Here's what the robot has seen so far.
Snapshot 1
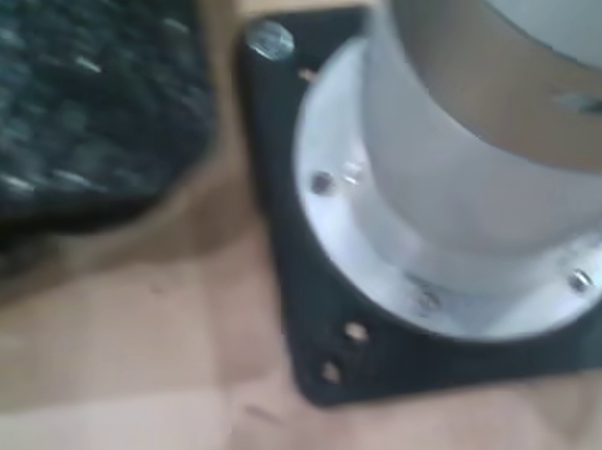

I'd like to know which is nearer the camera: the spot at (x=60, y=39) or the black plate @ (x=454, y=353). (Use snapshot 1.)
The spot at (x=60, y=39)

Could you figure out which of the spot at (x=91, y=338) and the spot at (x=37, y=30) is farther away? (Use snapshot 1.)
The spot at (x=91, y=338)

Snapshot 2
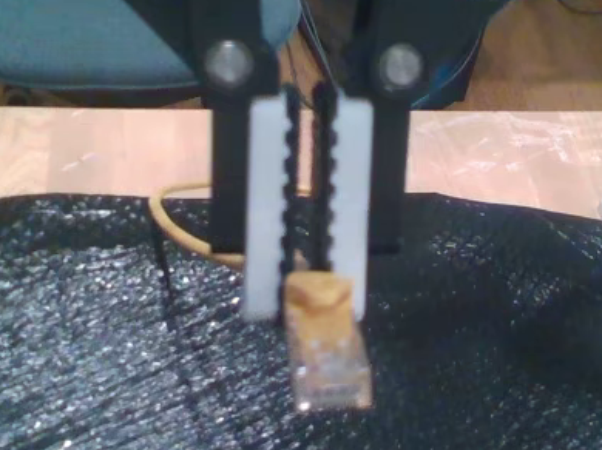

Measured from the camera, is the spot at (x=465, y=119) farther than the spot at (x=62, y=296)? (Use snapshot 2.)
Yes

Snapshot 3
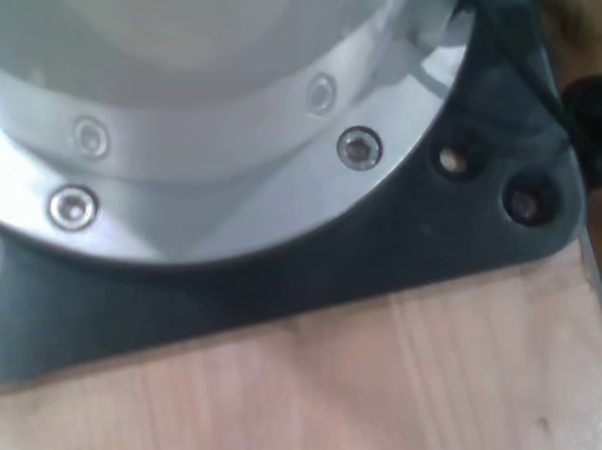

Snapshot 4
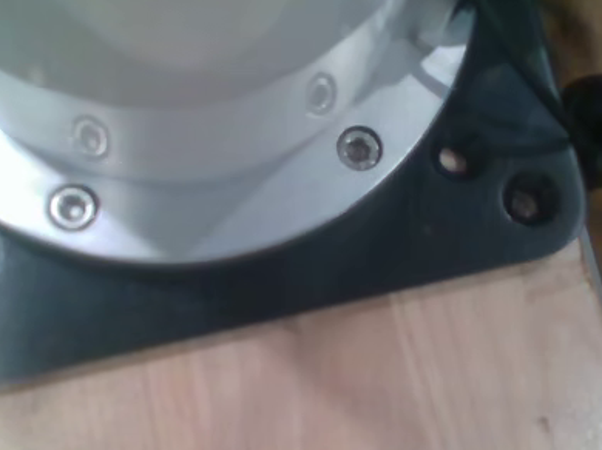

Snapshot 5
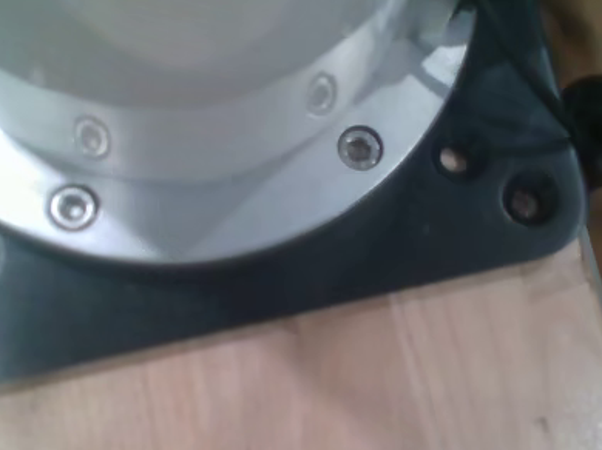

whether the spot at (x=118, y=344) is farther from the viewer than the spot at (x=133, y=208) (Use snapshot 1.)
Yes

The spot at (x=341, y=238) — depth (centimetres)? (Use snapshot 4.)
17.1 centimetres

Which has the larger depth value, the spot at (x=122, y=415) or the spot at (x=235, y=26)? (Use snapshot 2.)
The spot at (x=122, y=415)

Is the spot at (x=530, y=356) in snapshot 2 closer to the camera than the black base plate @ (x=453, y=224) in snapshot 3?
No

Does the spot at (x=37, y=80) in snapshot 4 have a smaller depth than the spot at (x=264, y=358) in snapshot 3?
Yes

